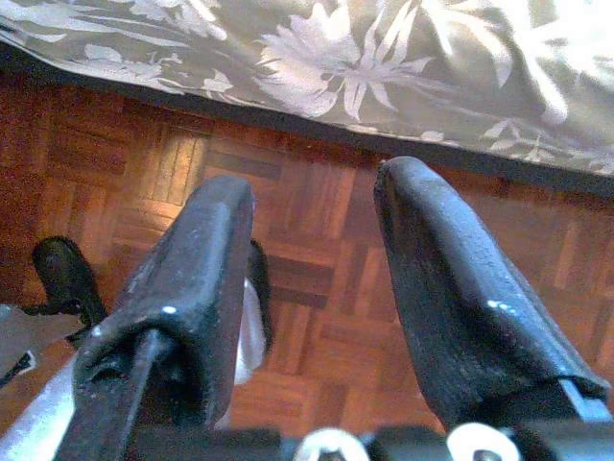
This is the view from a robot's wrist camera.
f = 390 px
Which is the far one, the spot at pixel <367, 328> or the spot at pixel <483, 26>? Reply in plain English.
the spot at pixel <367, 328>
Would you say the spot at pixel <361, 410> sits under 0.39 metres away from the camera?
No
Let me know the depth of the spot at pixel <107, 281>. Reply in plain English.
Around 0.664 metres.
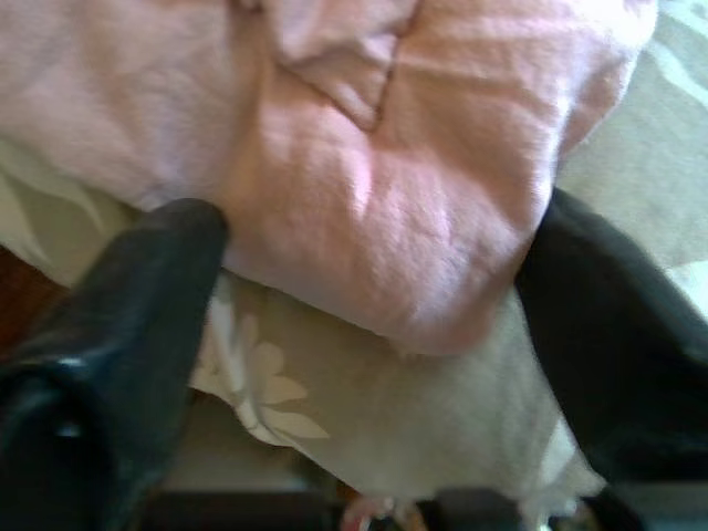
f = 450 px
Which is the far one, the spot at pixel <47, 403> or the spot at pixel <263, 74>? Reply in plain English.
the spot at pixel <263, 74>
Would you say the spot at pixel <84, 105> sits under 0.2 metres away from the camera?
Yes
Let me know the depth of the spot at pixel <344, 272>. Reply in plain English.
Around 0.087 metres.
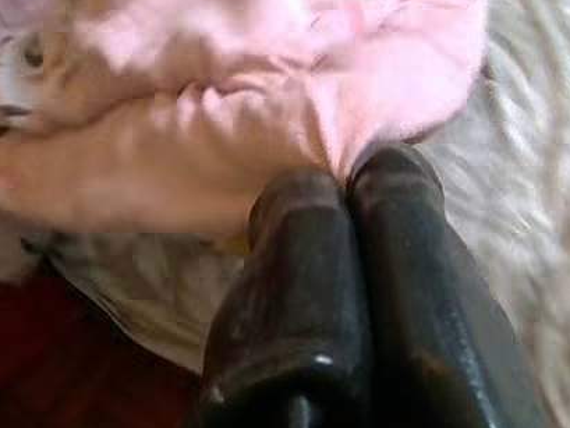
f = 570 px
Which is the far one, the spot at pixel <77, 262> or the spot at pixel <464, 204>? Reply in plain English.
the spot at pixel <77, 262>
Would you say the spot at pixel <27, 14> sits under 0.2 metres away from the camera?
No
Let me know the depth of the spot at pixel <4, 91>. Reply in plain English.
Around 0.306 metres.
